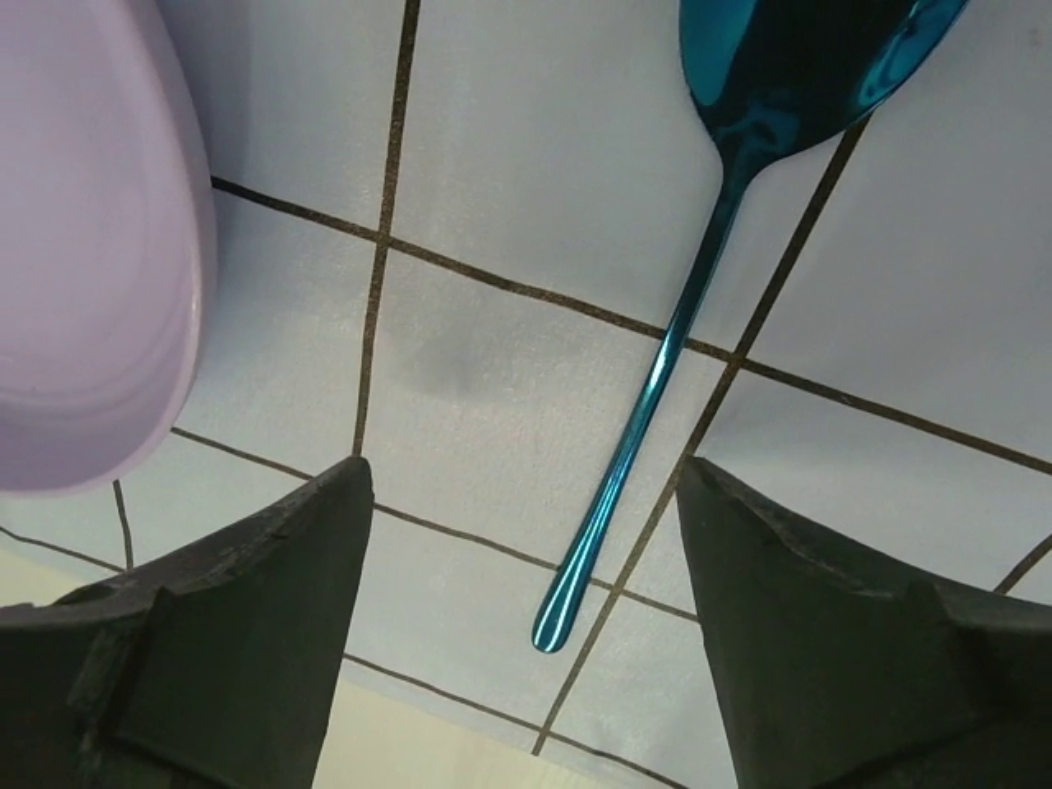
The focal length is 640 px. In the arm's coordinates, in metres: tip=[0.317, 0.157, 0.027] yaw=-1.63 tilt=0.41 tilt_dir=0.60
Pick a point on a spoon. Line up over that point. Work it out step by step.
Spoon: at (783, 73)
Where the gripper would land: (538, 429)
Gap right in the image ≈ 0.041 m
Gap up in the image ≈ 0.084 m
Image right, in the arm's axes = (cos(yaw), sin(yaw)) = (cos(-1.63), sin(-1.63)) = (-0.059, -0.998)
Image up, in the arm's axes = (-sin(yaw), cos(yaw)) = (0.998, -0.059)
Move = gap right * image right + gap up * image up = 0.041 * (-0.059, -0.998) + 0.084 * (0.998, -0.059) = (0.081, -0.046) m
Goal = tip + move = (0.317, 0.157) + (0.081, -0.046) = (0.398, 0.111) m
Length of the move = sqrt(0.081^2 + (-0.046)^2) = 0.093 m
Lined up before moving (within 0.02 m)? 0.093 >= 0.02, so no
